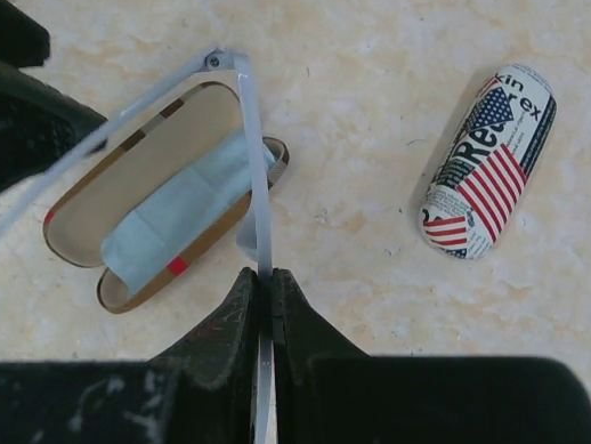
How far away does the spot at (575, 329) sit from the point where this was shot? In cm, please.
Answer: Approximately 35.8cm.
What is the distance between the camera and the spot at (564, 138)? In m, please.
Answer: 0.379m.
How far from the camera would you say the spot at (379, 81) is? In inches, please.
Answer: About 14.3in.
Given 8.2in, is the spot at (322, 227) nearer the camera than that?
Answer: No.
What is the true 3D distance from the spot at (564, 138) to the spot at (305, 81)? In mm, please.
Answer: It comes to 224mm.
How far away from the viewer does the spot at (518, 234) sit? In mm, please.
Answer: Roughly 362mm.
